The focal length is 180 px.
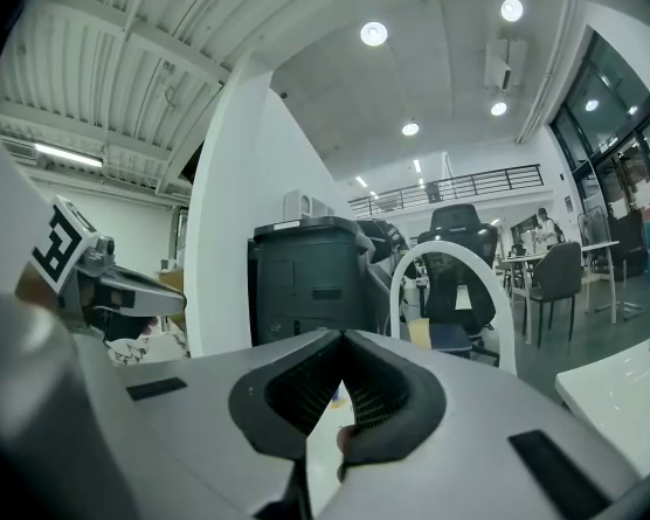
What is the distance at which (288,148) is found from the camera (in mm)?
2447

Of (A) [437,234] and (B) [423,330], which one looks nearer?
(B) [423,330]

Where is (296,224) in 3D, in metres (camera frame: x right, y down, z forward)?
(-0.122, -0.147, 0.735)

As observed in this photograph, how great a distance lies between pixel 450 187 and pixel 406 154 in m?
1.910

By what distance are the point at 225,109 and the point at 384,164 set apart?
6107 millimetres

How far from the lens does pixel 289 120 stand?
2516mm

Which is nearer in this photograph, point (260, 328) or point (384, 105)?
point (260, 328)

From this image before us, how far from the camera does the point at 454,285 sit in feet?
3.198

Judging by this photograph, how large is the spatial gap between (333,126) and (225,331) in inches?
242.62

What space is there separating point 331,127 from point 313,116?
2.257 feet

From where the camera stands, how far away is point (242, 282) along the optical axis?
81.3cm

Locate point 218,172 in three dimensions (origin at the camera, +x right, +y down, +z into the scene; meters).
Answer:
(-0.511, -0.398, 0.712)

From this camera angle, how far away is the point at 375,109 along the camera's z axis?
3.903m

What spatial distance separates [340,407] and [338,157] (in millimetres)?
6818

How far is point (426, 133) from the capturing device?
4.291 m

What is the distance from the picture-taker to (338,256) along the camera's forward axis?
754 millimetres

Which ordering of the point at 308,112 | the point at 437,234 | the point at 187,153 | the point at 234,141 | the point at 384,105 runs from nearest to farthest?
1. the point at 234,141
2. the point at 437,234
3. the point at 187,153
4. the point at 384,105
5. the point at 308,112

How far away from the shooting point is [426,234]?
105.5 centimetres

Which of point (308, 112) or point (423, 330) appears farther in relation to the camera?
point (308, 112)

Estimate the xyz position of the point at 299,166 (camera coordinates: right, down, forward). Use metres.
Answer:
(-0.437, -1.529, 2.670)

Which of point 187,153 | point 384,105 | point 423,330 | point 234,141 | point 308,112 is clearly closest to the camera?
point 423,330

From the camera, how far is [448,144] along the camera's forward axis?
14.066 feet

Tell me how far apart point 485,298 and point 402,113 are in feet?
18.283
